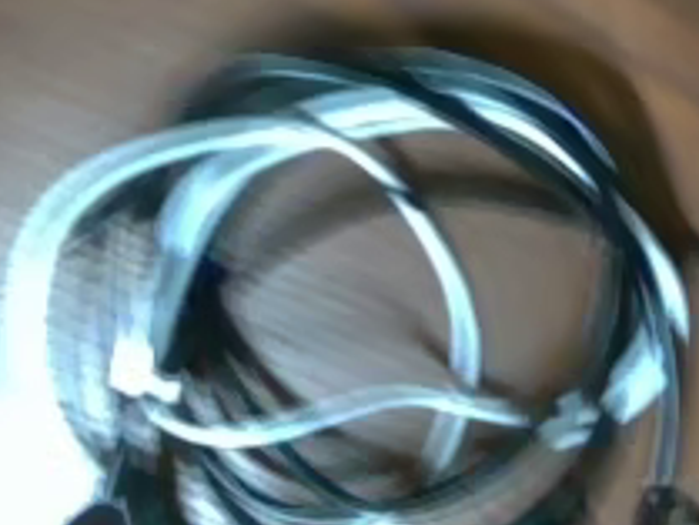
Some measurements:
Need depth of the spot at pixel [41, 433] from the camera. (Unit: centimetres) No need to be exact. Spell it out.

twenty-eight centimetres

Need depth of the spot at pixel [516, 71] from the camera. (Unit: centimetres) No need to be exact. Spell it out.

twenty-six centimetres

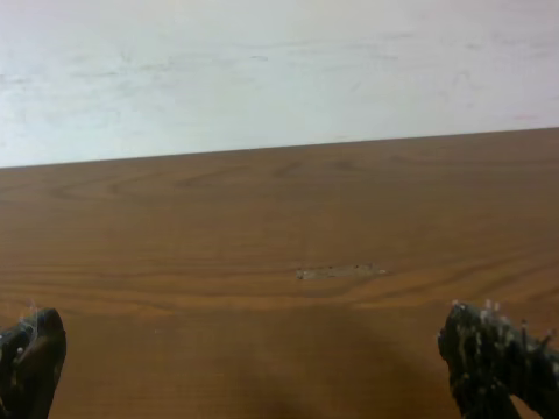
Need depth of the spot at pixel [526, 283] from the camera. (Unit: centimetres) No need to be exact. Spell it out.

thirty-three centimetres

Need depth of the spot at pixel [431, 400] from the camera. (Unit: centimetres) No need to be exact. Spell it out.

twenty-five centimetres

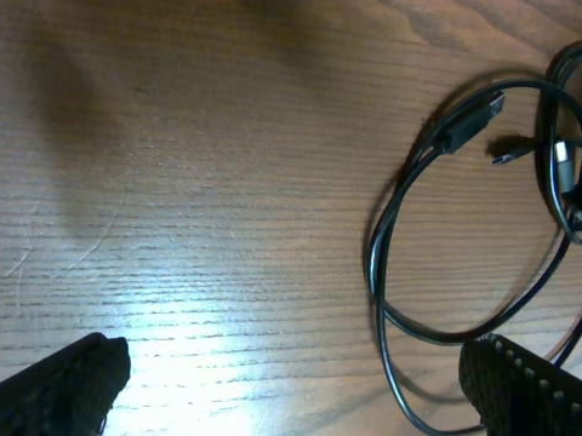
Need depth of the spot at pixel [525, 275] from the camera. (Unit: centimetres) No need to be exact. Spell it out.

twenty-five centimetres

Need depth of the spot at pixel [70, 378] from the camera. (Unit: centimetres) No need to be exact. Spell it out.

eight centimetres

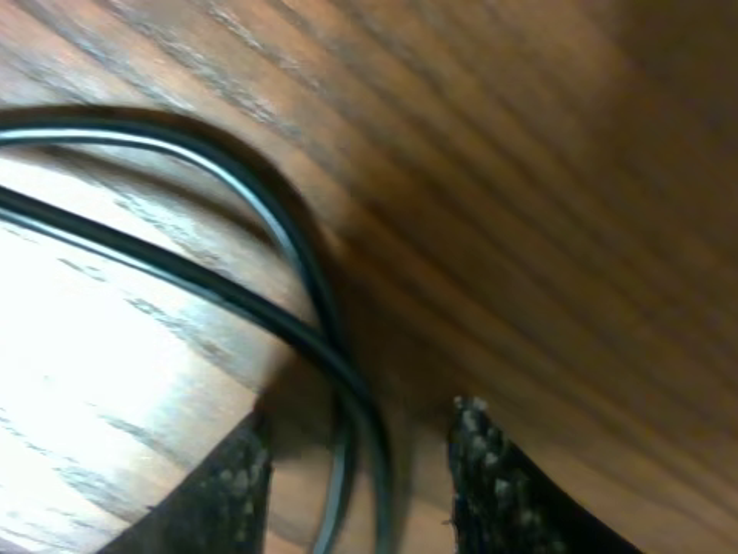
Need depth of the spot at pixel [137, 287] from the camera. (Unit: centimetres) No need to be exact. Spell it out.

eight centimetres

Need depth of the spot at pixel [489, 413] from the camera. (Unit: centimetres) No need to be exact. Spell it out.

ten centimetres

